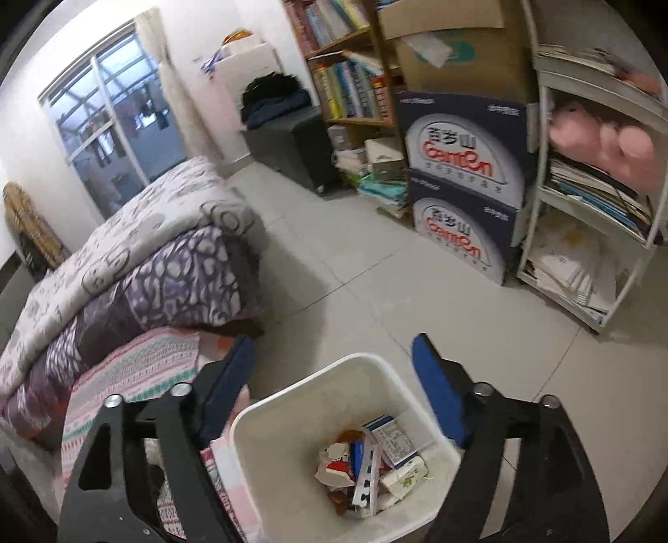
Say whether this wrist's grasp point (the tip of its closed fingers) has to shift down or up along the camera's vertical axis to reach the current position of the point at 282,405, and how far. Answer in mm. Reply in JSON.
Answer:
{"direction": "down", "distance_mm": 134}

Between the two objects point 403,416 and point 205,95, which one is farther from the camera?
point 205,95

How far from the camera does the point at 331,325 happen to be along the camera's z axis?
2.228ft

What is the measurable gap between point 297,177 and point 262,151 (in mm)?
597

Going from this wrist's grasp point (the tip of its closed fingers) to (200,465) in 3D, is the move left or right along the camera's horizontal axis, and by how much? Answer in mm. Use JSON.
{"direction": "left", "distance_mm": 35}

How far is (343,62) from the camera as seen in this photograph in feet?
2.272

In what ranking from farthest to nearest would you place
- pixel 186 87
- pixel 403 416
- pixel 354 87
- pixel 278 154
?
pixel 186 87
pixel 278 154
pixel 354 87
pixel 403 416

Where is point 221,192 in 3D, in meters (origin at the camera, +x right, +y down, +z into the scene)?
(-0.324, -0.231, 0.666)

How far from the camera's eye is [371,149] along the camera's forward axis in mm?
831

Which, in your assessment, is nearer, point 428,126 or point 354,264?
point 428,126

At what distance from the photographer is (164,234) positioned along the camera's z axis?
20.07 inches

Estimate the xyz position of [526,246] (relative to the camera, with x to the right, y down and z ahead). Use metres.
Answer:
(0.467, -0.064, 0.498)

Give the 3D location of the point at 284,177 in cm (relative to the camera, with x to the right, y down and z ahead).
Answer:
(-32.7, -63.3, 160.9)

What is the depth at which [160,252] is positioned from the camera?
0.496 m

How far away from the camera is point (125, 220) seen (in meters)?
0.878

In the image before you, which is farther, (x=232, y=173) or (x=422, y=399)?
(x=232, y=173)

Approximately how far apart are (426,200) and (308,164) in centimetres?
61.7

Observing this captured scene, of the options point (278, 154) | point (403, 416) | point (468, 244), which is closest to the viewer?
point (403, 416)

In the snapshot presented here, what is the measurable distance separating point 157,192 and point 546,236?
155.1cm

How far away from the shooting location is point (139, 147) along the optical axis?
1.698 meters

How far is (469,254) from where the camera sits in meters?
0.650

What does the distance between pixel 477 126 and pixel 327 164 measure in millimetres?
803

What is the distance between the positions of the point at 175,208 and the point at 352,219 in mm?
664

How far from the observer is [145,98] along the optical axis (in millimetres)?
1481

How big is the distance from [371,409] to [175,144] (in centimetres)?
260.7

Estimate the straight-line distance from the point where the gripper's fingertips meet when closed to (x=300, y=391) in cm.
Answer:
20.6

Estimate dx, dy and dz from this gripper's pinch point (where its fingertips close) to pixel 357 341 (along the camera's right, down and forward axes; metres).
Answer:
(0.056, 0.132, 0.494)
